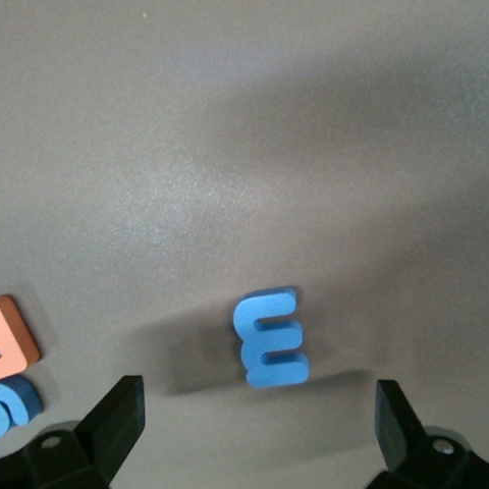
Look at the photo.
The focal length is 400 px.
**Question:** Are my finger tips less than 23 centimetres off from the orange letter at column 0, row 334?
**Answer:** Yep.

